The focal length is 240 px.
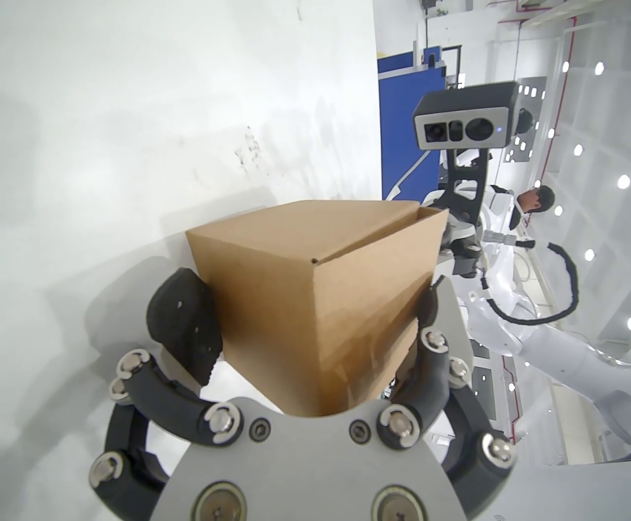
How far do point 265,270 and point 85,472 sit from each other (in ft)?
0.328

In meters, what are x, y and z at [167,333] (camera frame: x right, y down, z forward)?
(-0.053, 0.025, 0.088)

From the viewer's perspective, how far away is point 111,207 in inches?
3.19

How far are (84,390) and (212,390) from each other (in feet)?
0.221

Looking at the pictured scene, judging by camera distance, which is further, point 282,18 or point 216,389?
point 282,18

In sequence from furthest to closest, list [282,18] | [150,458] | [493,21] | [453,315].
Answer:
[493,21] > [282,18] > [453,315] > [150,458]

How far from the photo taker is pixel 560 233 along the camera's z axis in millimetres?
5267

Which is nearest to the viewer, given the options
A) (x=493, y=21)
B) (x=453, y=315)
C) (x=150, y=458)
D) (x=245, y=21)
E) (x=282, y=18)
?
(x=150, y=458)

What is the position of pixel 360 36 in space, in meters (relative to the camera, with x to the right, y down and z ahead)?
(0.074, -0.318, 0.308)

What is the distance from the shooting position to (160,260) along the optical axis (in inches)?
3.91

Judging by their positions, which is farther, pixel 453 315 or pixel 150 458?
pixel 453 315

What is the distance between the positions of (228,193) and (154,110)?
50 mm

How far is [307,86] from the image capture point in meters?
0.198

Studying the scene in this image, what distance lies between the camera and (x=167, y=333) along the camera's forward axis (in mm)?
88

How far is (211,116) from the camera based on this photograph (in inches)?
4.56

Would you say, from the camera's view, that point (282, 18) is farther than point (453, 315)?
Yes

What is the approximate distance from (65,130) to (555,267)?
8.157 metres

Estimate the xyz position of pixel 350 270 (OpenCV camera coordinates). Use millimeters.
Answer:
(14, 1, 74)

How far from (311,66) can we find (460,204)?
0.616 ft

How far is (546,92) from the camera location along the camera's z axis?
5101 millimetres

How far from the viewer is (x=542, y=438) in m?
4.105

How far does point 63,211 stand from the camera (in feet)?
0.225

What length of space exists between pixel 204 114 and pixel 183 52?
2.5 centimetres
